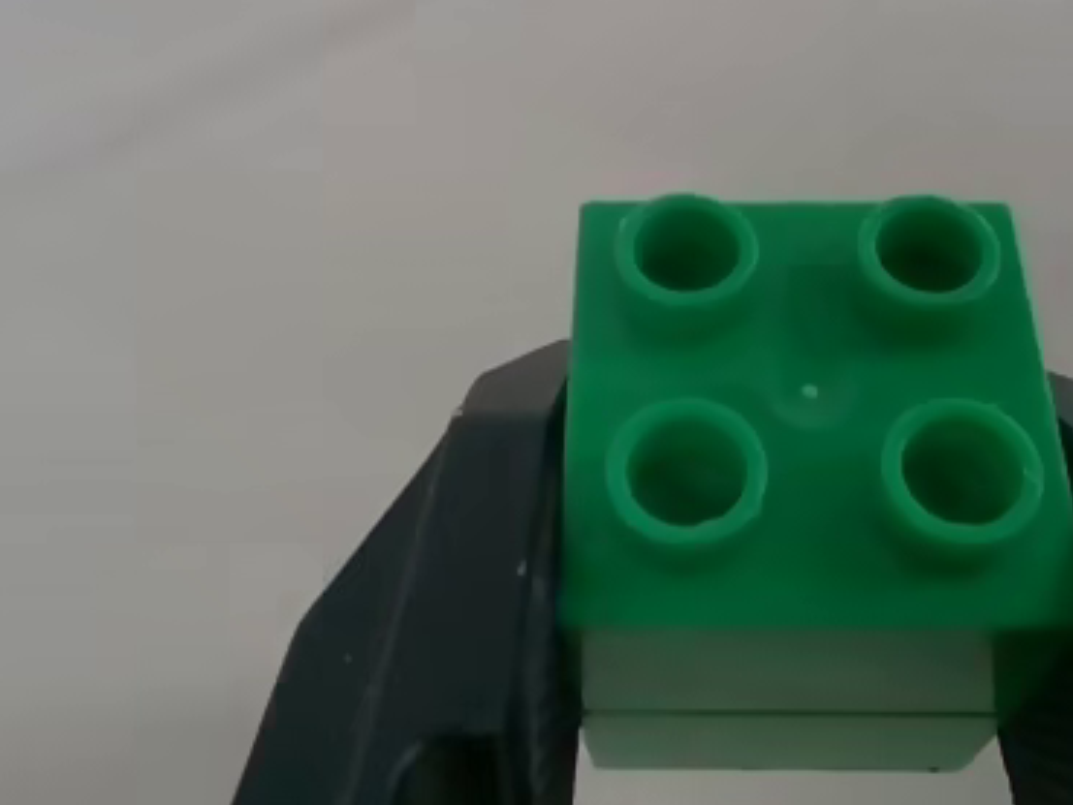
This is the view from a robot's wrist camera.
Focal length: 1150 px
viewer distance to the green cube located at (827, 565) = 6.9 cm
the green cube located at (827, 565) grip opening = 3.1 cm
